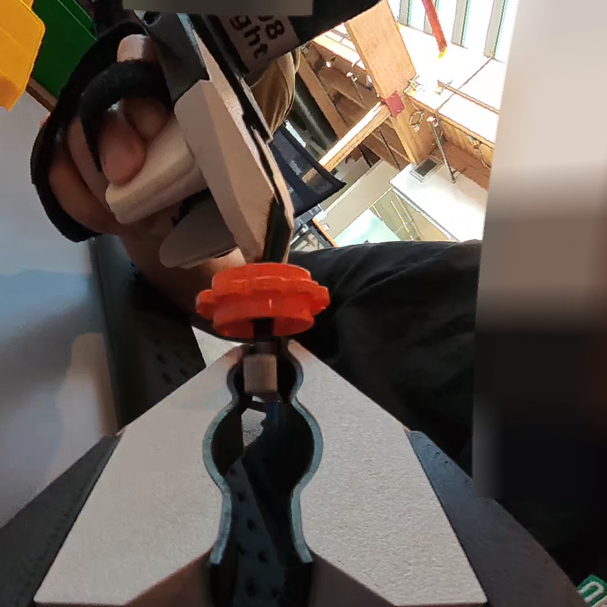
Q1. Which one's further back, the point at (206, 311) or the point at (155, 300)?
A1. the point at (155, 300)

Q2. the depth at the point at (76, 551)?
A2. 2.5 inches

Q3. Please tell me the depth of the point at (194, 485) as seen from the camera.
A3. 3.0 inches

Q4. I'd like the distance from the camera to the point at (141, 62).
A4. 7.0 inches

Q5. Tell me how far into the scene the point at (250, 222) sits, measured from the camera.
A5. 5.8 inches

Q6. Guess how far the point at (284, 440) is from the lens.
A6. 14.1 inches

